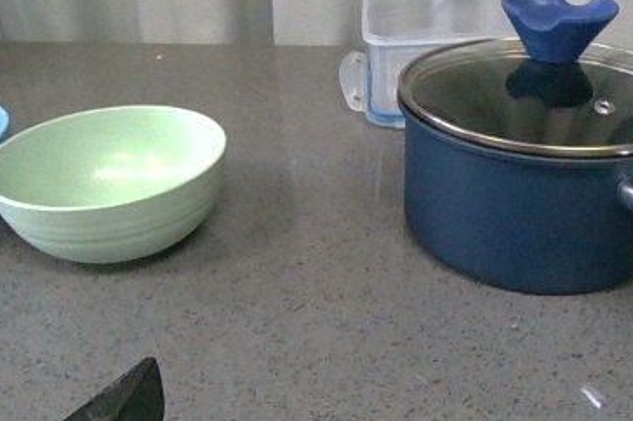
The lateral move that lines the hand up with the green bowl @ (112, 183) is one hundred eighty-four millimetres to the left.
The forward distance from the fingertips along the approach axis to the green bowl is three hundred thirty millimetres.
